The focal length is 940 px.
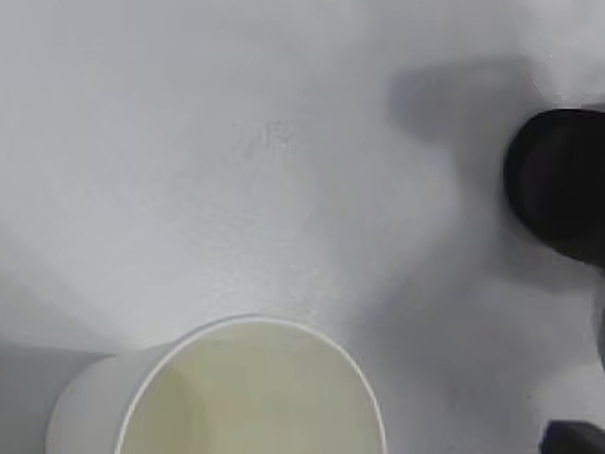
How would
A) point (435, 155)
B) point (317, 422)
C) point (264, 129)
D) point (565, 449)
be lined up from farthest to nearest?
point (435, 155)
point (264, 129)
point (317, 422)
point (565, 449)

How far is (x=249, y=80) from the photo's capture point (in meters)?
0.312

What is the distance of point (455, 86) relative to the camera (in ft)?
1.191

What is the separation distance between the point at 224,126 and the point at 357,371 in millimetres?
111

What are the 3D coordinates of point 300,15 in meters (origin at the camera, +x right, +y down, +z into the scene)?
(-0.001, -0.072, 0.328)

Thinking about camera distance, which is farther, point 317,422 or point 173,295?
point 173,295

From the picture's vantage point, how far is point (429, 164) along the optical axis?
351 millimetres

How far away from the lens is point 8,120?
0.864ft

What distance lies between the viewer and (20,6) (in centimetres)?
27.1

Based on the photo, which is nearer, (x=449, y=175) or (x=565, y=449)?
(x=565, y=449)

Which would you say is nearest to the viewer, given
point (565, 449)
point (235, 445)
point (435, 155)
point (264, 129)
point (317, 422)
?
point (565, 449)

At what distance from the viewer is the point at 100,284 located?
27.2 centimetres

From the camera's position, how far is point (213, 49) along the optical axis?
306 millimetres

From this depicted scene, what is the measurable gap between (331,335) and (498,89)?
0.125 m

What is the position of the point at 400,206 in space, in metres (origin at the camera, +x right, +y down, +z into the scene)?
(0.035, -0.007, 0.341)

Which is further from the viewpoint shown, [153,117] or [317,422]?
[153,117]

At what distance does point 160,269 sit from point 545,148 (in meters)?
0.160

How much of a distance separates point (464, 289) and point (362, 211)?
0.171 ft

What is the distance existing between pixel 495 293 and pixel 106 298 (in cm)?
15.6

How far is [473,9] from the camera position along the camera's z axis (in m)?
0.373

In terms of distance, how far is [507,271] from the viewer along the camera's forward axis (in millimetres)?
365

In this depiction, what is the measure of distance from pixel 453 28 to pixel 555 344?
0.127m

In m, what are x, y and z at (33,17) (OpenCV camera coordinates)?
(-0.079, -0.061, 0.272)
